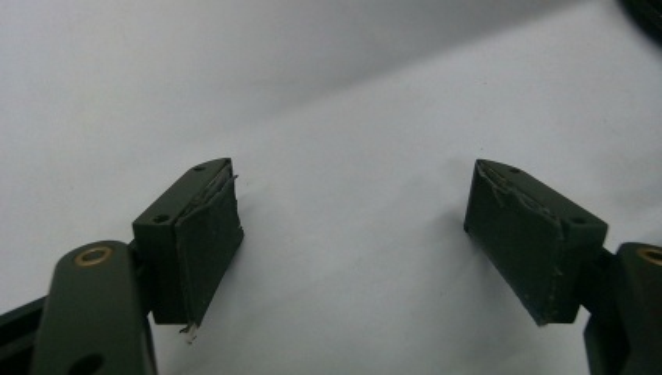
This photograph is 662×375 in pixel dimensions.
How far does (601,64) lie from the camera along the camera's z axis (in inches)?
5.40

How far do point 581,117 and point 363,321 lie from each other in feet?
0.362

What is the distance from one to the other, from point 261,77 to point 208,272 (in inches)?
3.27

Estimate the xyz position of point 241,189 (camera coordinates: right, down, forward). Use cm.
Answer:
(-2.9, 0.1, 11.0)

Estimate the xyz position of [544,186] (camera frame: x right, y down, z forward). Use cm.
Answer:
(5.0, 0.0, 7.9)

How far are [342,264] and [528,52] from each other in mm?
118

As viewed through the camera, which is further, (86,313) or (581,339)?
(581,339)

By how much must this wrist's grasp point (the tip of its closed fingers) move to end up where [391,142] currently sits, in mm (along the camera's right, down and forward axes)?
(11, -18, 7)

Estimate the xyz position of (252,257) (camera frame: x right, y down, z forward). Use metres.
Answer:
(-0.023, 0.021, 0.101)

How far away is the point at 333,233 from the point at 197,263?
4.4 cm

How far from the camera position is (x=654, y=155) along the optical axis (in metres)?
0.119

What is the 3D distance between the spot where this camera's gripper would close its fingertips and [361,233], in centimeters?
1.4

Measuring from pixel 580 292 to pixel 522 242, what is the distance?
1.4 centimetres

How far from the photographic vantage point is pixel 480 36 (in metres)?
0.143

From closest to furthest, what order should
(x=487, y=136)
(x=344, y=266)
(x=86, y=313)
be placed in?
1. (x=86, y=313)
2. (x=344, y=266)
3. (x=487, y=136)

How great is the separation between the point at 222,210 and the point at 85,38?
115 millimetres

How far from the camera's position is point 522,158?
11.7 cm

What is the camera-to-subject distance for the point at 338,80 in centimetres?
13.1

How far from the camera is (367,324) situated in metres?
0.093

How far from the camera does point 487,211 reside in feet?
0.284

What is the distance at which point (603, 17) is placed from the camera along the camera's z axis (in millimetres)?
149

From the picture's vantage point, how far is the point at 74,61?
0.133 meters

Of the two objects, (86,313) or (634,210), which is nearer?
(86,313)

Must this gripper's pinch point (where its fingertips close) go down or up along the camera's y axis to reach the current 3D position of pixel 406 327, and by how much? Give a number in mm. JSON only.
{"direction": "down", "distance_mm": 37}

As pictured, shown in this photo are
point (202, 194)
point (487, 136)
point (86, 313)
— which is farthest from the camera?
point (487, 136)

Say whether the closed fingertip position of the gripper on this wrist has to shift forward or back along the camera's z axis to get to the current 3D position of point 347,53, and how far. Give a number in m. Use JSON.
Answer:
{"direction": "forward", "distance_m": 0.025}

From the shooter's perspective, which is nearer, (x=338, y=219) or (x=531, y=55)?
(x=338, y=219)
